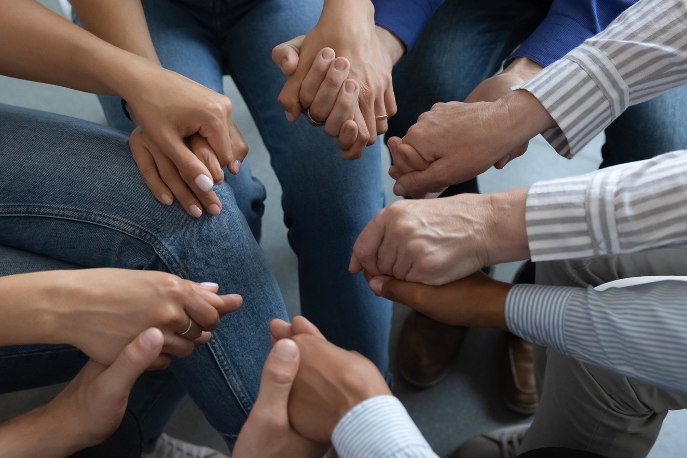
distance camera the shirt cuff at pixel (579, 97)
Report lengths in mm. 836
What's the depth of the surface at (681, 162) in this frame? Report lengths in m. 0.720
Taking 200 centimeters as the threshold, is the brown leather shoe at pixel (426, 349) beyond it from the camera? no
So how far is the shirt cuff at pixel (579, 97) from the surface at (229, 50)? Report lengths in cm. 46.7
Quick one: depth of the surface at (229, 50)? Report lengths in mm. 1064
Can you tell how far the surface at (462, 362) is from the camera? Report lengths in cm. 121.4
